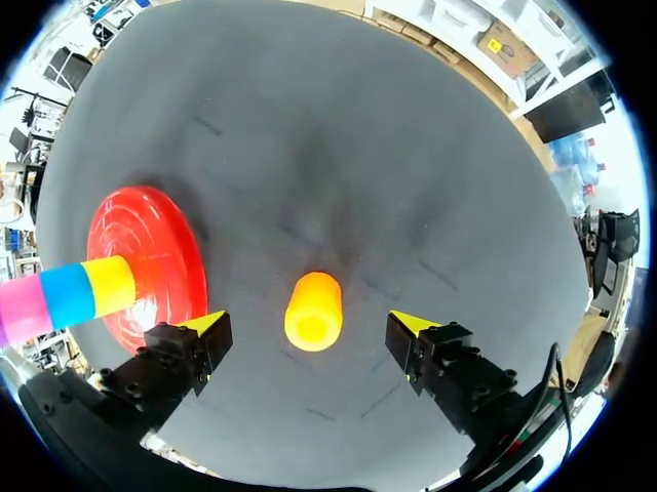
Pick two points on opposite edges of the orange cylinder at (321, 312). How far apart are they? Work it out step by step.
Actual size ~ 2.9 cm
Edges: (285, 312), (343, 312)
Size in the image = 343 - 285 = 58 px
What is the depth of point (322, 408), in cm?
15.5
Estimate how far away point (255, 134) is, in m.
0.147
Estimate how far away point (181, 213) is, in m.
0.153
